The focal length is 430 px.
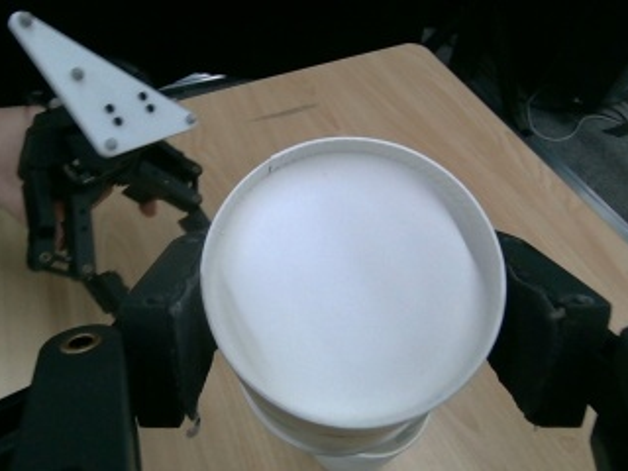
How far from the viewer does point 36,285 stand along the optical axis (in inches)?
15.09

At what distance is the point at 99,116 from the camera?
0.212 m

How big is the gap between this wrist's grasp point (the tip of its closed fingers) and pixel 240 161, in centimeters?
38.5

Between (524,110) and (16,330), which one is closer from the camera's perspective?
(16,330)

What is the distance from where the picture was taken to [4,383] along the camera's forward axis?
33.5cm

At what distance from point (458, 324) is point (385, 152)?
0.118 feet

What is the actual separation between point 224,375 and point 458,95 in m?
0.446

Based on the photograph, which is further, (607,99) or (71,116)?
(607,99)

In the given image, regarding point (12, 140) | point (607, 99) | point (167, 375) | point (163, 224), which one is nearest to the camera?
point (167, 375)

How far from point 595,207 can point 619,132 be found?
1.288ft

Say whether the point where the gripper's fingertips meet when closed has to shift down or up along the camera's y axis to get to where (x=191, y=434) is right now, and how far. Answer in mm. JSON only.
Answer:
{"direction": "down", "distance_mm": 141}

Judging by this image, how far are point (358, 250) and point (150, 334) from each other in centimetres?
4.0

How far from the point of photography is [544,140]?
1.427 metres

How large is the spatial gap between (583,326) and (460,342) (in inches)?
0.76

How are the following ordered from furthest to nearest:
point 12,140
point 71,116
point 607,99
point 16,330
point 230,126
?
1. point 607,99
2. point 230,126
3. point 16,330
4. point 12,140
5. point 71,116

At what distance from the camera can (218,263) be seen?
8.1 centimetres

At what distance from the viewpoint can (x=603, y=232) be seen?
1.429 feet

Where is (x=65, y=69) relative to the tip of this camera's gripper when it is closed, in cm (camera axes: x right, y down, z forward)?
(-12.8, -8.7, 9.2)

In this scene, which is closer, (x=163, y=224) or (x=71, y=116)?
(x=71, y=116)

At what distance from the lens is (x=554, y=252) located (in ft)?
1.379

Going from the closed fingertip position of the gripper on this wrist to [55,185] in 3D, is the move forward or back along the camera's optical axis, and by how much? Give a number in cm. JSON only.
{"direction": "forward", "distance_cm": 13.1}

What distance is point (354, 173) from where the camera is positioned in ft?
0.283

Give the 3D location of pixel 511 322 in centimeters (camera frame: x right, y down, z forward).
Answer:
(3.7, 1.7, 8.1)

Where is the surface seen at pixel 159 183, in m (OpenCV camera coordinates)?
(-0.103, -0.035, 0.284)

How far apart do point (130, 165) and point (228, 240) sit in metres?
0.220

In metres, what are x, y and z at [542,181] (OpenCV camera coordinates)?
(0.254, -0.060, 0.474)

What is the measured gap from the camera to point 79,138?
9.36 inches
